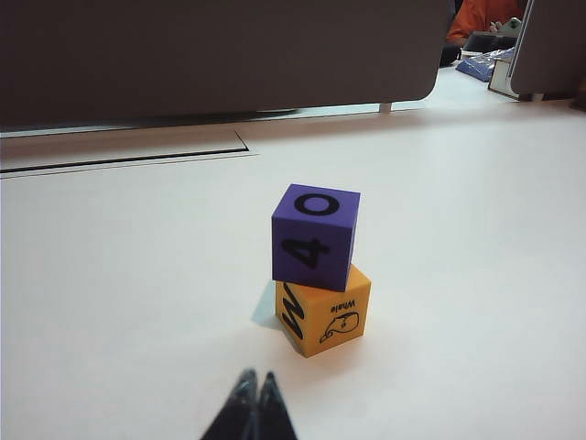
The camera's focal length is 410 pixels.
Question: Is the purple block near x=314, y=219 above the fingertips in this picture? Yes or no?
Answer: Yes.

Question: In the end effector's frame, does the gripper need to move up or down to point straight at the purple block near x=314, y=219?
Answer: In the gripper frame, pointing straight at the purple block near x=314, y=219 requires the gripper to move down.

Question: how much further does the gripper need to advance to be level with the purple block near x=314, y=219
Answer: Measured along the approach axis, the fingertips are short of the purple block near x=314, y=219 by 6.4 in.

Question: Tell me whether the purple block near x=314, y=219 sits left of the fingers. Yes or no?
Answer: No.

